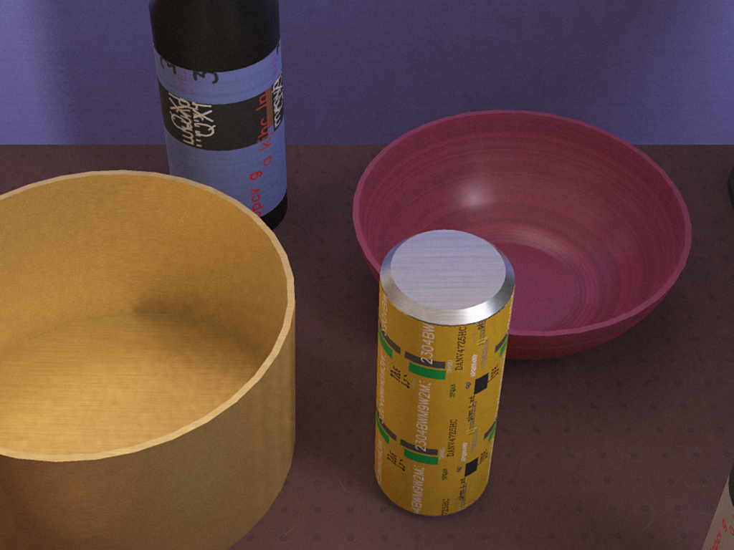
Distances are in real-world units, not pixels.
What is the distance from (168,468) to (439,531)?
0.453 ft

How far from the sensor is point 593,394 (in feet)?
2.009

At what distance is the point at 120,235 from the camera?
0.607m

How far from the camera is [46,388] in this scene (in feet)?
1.987

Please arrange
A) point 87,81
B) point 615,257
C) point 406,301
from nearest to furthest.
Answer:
1. point 406,301
2. point 615,257
3. point 87,81

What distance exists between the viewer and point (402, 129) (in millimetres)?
1008

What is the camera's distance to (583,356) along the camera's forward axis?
2.067ft

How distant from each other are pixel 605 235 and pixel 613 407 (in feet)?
0.353

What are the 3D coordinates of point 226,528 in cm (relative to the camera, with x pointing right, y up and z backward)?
(-6.1, -11.0, -53.6)

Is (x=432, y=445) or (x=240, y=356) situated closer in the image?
(x=432, y=445)

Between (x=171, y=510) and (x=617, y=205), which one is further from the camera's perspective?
(x=617, y=205)

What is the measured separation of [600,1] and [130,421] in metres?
0.520

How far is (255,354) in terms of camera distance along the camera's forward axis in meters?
0.623

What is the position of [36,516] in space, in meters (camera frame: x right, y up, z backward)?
(-0.131, -0.096, -0.492)

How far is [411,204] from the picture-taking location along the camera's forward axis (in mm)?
674

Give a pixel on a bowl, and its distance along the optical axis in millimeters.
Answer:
(542, 213), 690 millimeters

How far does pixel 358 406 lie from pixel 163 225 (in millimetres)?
129

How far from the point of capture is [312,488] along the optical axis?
22.45 inches
